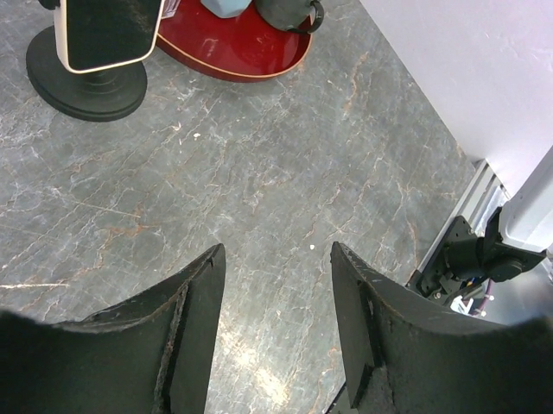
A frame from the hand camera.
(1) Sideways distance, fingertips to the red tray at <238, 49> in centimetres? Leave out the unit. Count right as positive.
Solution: -5.8
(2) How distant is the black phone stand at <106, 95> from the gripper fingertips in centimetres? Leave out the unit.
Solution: 30.3
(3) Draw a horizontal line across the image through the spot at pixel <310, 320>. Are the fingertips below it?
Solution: no
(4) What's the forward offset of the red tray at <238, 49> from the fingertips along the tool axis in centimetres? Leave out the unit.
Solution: 39.7
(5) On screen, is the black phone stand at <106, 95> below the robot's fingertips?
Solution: no
